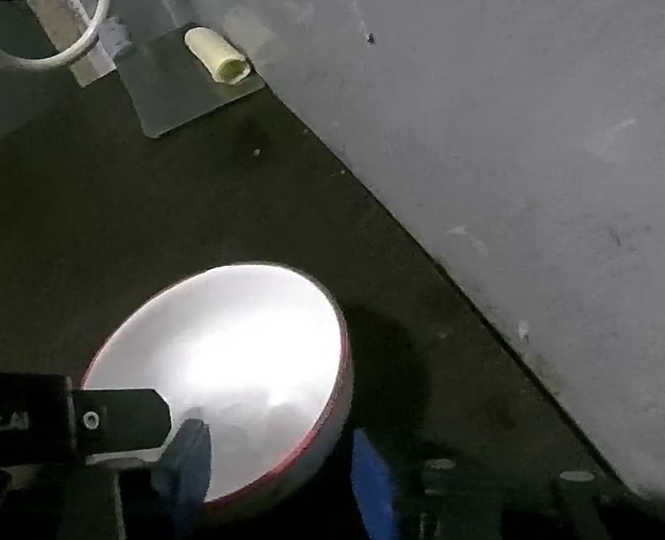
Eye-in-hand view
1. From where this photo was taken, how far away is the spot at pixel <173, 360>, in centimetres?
It's roughly 18.9 cm from the lens.
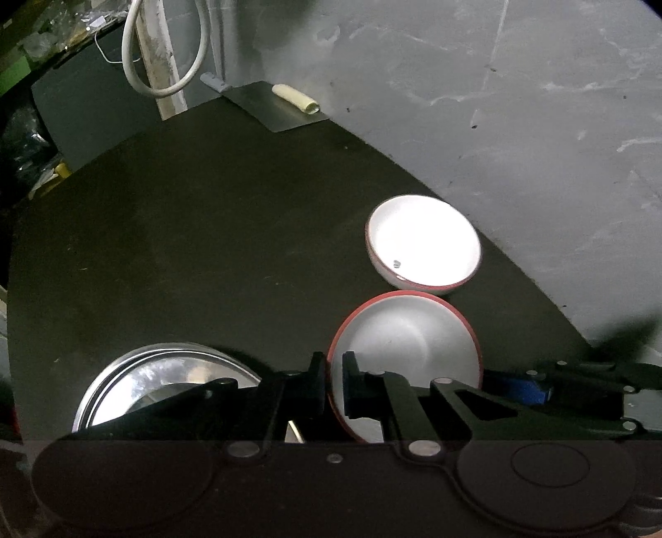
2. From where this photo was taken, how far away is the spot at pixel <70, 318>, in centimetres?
It's roughly 20.9 cm from the lens.
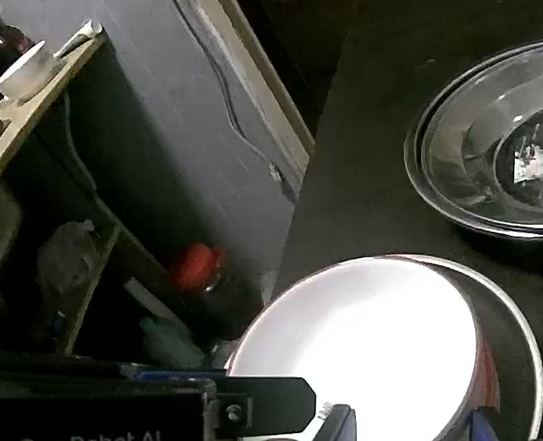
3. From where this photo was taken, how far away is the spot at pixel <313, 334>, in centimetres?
It's roughly 19.4 cm from the lens.
